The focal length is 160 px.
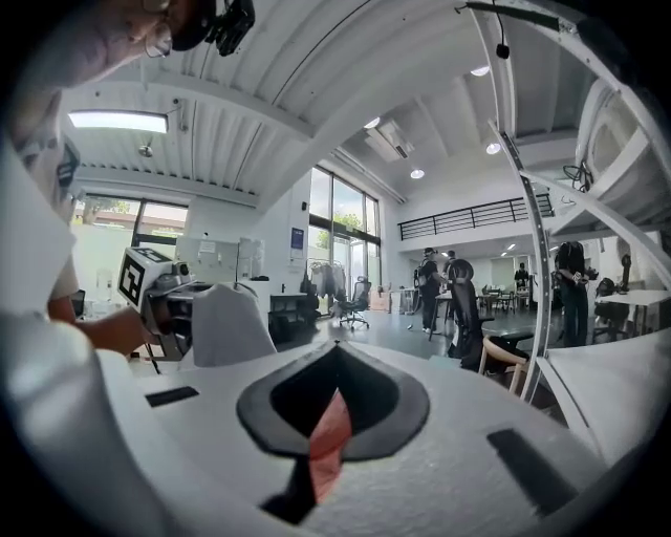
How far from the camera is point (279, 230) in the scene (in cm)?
317.2

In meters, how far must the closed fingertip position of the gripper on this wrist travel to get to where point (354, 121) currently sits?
1.641

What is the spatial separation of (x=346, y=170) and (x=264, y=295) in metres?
4.441

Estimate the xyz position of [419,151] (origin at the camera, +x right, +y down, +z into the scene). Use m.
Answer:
(3.075, -4.235, 4.835)

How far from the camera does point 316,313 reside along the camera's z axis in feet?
11.642

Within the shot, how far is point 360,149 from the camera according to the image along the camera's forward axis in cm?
476.3

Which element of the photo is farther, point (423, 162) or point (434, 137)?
point (423, 162)

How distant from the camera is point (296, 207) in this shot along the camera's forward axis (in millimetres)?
3468

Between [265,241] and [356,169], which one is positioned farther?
[356,169]

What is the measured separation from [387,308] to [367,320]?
46.94 inches

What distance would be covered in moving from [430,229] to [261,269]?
20.686 feet

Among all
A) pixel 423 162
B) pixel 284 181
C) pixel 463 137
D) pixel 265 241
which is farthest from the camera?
pixel 423 162

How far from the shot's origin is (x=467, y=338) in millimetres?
937

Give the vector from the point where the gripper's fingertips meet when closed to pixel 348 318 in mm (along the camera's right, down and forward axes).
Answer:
(263, 1254, 3598)

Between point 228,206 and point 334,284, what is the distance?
278.2 cm

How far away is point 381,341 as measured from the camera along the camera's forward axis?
2494 millimetres

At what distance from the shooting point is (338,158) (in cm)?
440.0

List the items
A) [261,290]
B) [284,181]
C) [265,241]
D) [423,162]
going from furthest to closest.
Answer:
[423,162] > [265,241] > [261,290] > [284,181]

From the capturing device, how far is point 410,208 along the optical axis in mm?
6566

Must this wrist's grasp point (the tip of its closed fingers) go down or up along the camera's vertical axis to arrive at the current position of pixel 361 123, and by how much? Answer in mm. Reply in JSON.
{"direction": "up", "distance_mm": 1295}

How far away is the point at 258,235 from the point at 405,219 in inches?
243.48

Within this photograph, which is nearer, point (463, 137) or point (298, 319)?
point (298, 319)

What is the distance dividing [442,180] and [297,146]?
6.438 meters

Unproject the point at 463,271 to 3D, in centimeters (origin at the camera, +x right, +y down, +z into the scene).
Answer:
(92.3, 5.1, 98.5)

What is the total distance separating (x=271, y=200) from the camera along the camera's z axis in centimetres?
250.4

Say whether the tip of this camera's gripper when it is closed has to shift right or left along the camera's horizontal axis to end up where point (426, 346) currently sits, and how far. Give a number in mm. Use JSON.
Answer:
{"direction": "right", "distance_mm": 1360}

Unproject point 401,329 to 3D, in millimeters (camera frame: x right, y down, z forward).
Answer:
(1314, 1370, 3043)
